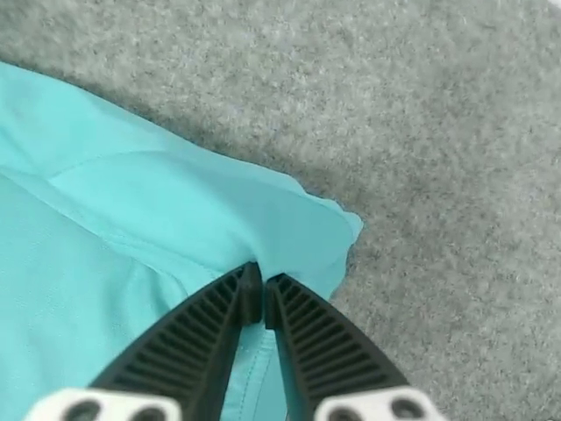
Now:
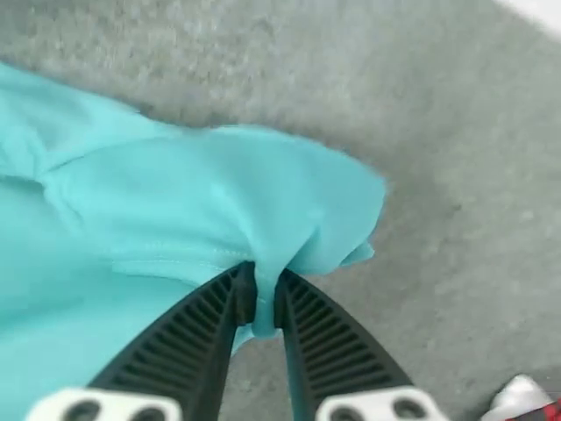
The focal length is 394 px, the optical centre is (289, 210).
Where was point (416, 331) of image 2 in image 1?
[457, 366]
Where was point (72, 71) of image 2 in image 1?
[144, 73]
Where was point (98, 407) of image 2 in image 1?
on the gripper
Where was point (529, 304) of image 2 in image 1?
out of view
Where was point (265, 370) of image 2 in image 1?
hidden
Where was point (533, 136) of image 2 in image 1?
out of view
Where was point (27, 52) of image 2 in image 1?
[101, 49]
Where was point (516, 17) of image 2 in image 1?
out of view
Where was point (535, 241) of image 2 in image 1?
out of view
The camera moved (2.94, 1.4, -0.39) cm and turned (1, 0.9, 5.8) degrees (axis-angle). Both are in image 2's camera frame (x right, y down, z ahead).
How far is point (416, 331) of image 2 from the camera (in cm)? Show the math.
In image 1: (457, 366)
Lens distortion: small
Without the rotation = (457, 366) rotated by (-1, -0.9, -5.8) degrees = (466, 355)
Disparity in x = 466 - 416 = 50 px
Pixels from centre = 466 - 289 = 177 px
Depth = (focal length * move right - pixels from centre * move ahead) / disparity = (394 * 2.94 - 177 * (-0.39)) / 50 = (1158.36 - (-69.03)) / 50 = 1227.39 / 50 = 24.5 cm
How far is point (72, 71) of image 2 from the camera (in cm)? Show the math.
In image 1: (144, 73)
Lens distortion: small
Without the rotation = (144, 73) rotated by (-1, -0.9, -5.8) degrees = (125, 95)
Disparity in x = 125 - 72 = 53 px
Pixels from centre = 125 - 289 = -164 px
Depth = (focal length * move right - pixels from centre * move ahead) / disparity = (394 * 2.94 - (-164) * (-0.39)) / 53 = (1158.36 - 63.96) / 53 = 1094.4 / 53 = 20.6 cm
